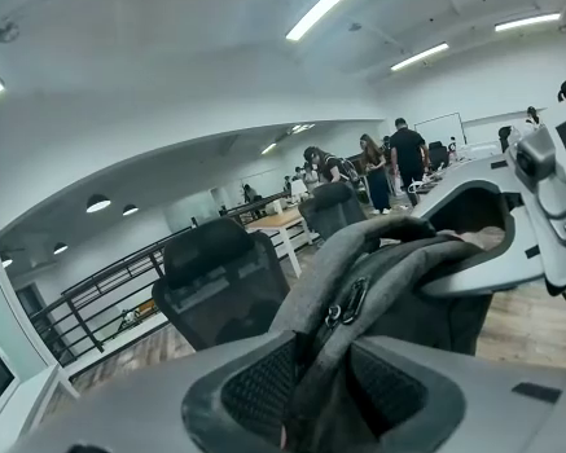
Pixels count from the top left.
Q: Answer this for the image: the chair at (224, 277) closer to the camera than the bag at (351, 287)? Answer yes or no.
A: no
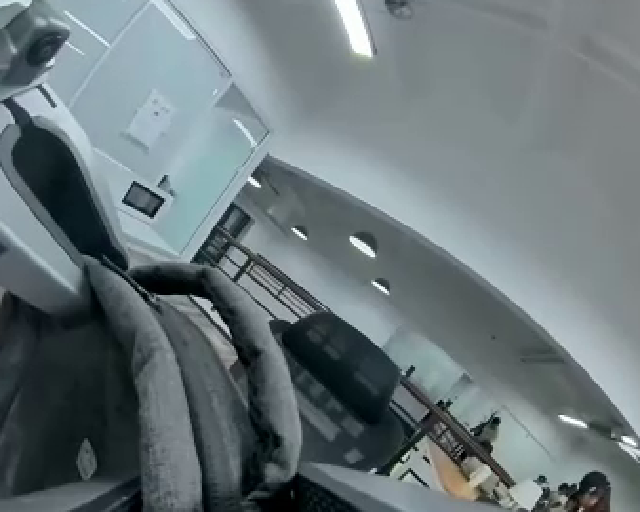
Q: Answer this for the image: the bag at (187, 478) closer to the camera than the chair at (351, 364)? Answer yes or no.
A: yes
